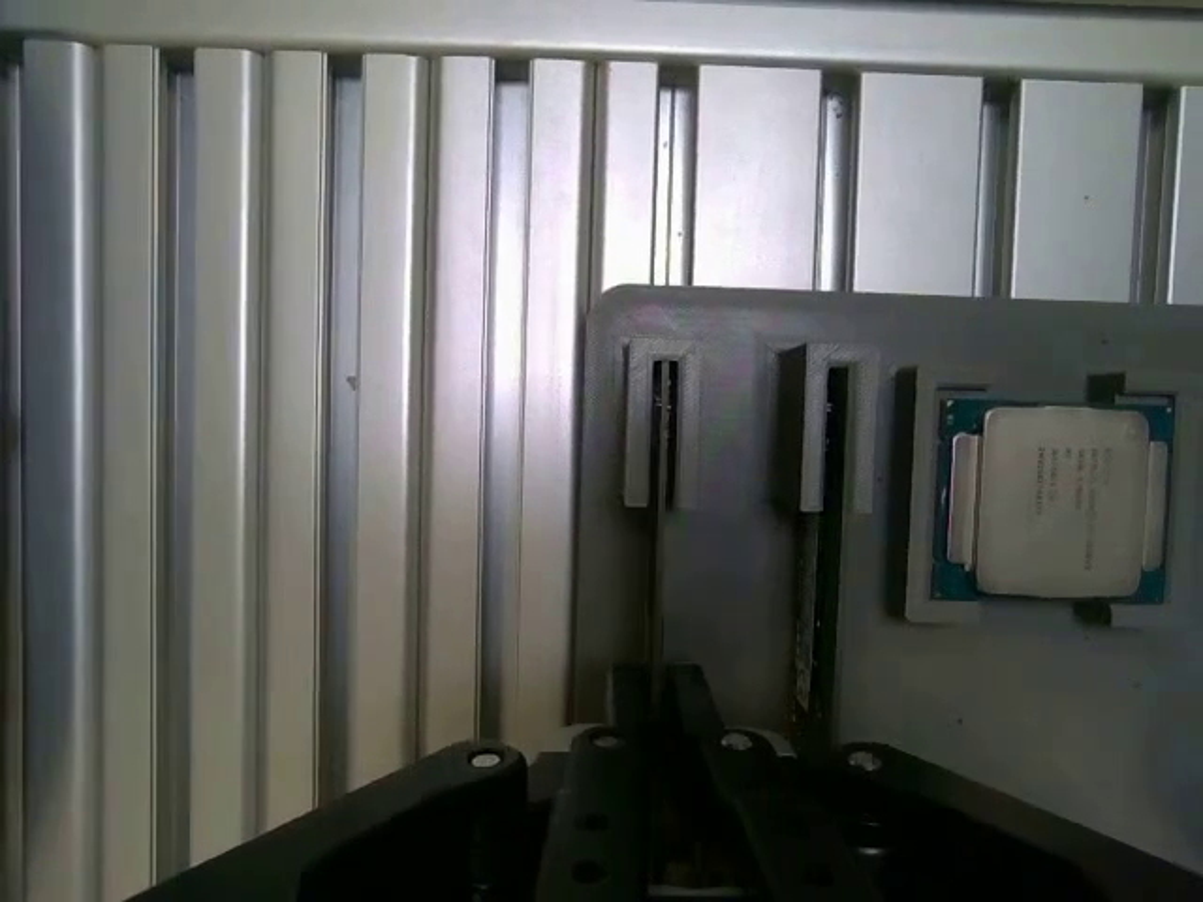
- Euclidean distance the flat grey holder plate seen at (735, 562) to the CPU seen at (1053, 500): 7.1 cm
